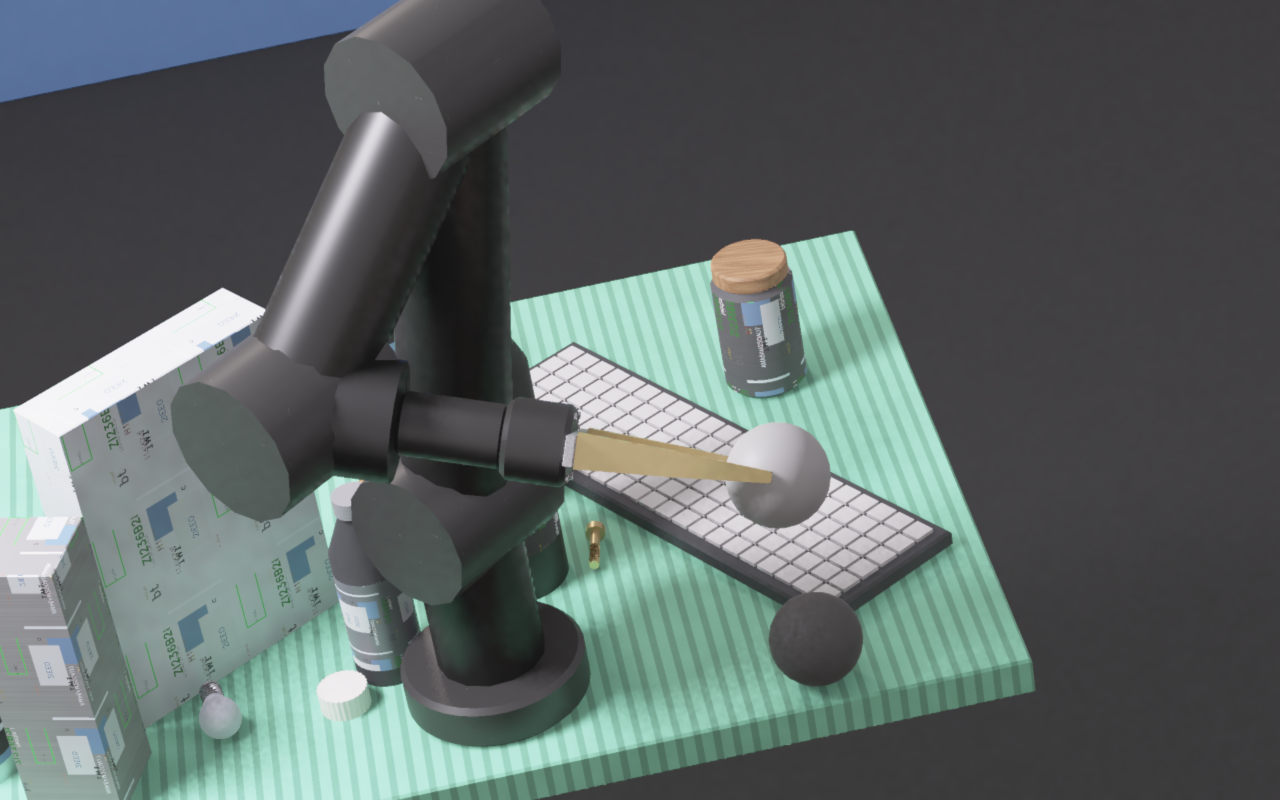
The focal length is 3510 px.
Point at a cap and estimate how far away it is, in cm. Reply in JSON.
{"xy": [344, 695], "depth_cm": 253.2}
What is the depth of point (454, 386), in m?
2.33
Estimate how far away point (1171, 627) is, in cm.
358.8
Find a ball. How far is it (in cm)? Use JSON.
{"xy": [815, 639], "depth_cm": 244.5}
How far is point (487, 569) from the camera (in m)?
2.43
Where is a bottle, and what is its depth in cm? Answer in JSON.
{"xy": [368, 601], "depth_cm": 251.8}
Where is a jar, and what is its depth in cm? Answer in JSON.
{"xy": [757, 319], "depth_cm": 275.0}
